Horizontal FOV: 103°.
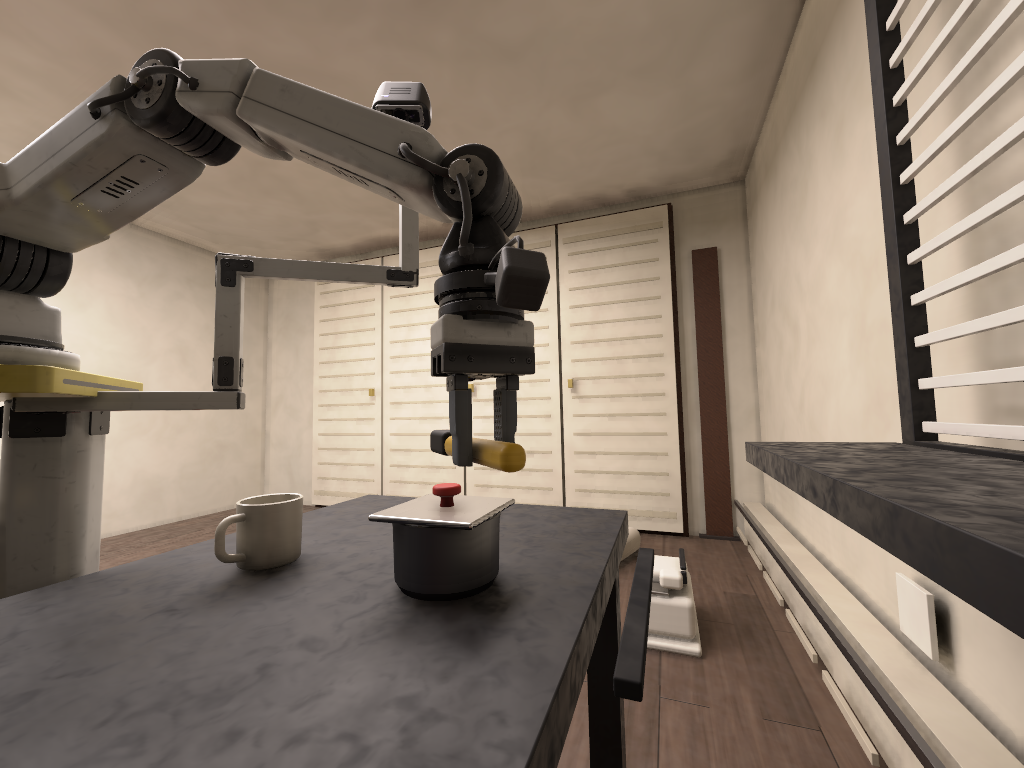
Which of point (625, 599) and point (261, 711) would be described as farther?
point (625, 599)

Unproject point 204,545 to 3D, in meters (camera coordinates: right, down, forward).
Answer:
(-0.503, 0.264, 0.672)

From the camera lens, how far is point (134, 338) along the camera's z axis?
361.7cm

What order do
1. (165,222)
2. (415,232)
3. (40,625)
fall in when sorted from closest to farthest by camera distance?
1. (40,625)
2. (415,232)
3. (165,222)

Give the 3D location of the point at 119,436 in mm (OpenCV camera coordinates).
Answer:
(-3338, 446, 3488)

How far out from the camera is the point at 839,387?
1.604 m

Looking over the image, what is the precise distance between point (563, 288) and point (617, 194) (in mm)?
852

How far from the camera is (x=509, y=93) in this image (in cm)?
224.4

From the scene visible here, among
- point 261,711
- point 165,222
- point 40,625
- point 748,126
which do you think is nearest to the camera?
point 261,711

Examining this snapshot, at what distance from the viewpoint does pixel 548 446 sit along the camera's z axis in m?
3.412

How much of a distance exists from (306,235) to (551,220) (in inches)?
92.43

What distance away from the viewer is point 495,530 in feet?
1.618

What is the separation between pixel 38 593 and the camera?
1.628 feet

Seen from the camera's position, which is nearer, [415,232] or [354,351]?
[415,232]

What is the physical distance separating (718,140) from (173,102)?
3131mm

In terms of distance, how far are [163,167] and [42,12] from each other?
250.0 cm

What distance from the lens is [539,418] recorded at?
3453mm

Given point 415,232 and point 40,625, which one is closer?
point 40,625

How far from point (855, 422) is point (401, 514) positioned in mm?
1699

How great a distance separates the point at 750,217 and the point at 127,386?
3556mm

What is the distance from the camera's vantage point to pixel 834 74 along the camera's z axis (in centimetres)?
151.9

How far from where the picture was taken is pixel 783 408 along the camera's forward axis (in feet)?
7.837

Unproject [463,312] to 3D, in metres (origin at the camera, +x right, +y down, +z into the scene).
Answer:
(-0.033, -0.048, 0.277)
